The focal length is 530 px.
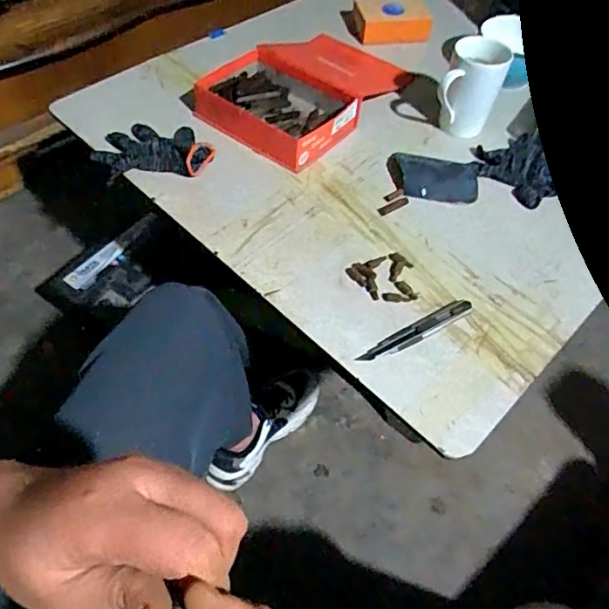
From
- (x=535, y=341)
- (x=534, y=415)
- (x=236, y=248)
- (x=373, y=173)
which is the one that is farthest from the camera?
(x=534, y=415)

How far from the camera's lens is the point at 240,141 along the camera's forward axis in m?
0.772

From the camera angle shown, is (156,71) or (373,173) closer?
(373,173)

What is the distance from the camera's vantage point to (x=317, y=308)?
0.635m

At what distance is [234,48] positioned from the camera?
100.5 cm

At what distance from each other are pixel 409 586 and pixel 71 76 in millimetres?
1230

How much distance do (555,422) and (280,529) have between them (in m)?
0.553

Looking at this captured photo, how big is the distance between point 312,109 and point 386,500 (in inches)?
26.34

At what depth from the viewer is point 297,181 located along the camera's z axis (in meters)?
0.744

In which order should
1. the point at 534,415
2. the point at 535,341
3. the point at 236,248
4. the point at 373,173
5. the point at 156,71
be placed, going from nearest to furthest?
the point at 535,341 → the point at 236,248 → the point at 373,173 → the point at 156,71 → the point at 534,415

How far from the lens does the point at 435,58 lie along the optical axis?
100.2cm

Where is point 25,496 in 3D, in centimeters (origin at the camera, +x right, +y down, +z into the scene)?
(-12.1, 8.3, 23.0)

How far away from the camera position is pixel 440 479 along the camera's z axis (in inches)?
37.49

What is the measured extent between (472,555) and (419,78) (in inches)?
31.52

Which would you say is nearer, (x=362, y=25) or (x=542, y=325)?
(x=542, y=325)

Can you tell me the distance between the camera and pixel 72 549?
0.660 feet

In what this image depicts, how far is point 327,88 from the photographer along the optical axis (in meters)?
0.843

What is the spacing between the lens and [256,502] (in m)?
0.922

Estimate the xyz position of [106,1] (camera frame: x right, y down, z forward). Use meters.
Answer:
(-0.476, -0.728, 1.279)

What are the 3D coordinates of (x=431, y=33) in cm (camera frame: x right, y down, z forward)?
(23.4, -50.0, 98.3)

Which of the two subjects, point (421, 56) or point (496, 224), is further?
point (421, 56)

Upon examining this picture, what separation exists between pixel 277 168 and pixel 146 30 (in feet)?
2.507

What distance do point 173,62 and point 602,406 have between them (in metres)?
1.012
